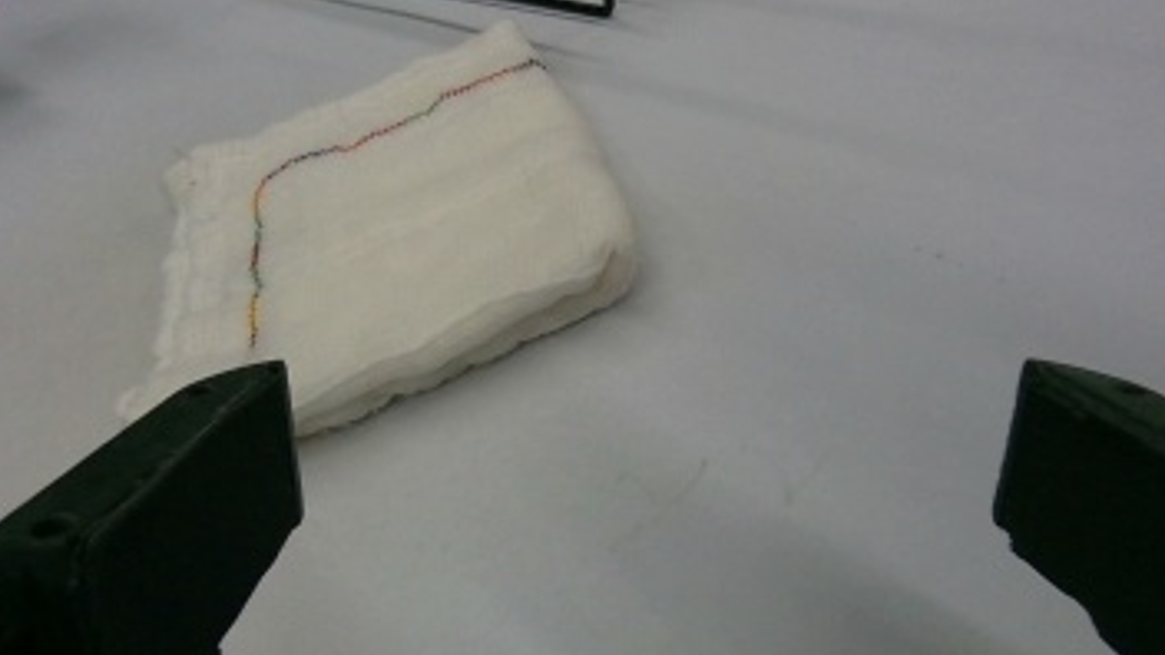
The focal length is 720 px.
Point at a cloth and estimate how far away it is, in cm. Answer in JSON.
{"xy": [398, 249], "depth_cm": 19.6}
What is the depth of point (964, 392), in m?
0.151
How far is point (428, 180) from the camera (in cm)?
21.4
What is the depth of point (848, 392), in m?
0.157
